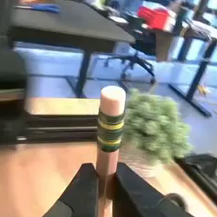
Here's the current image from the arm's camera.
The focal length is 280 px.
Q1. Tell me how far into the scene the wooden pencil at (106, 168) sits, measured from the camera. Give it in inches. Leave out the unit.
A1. 3.7

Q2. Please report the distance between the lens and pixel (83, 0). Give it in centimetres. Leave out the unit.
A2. 123.7

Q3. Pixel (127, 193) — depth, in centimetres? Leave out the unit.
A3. 7.7

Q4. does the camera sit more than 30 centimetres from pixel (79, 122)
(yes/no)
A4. yes

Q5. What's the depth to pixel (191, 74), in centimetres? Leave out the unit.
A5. 426.2

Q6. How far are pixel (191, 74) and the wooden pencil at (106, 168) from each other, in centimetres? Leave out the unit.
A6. 436.0

